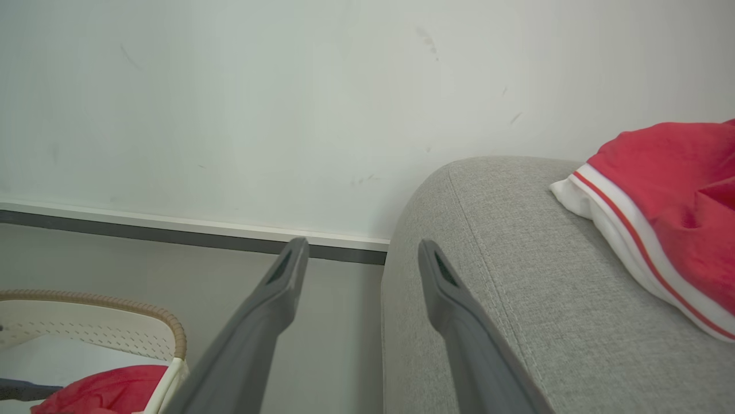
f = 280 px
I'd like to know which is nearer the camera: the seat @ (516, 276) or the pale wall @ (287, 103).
the seat

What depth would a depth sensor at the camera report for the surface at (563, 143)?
45.5 centimeters

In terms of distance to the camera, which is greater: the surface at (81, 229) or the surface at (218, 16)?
the surface at (81, 229)

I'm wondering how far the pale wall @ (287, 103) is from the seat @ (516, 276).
39.6 centimeters

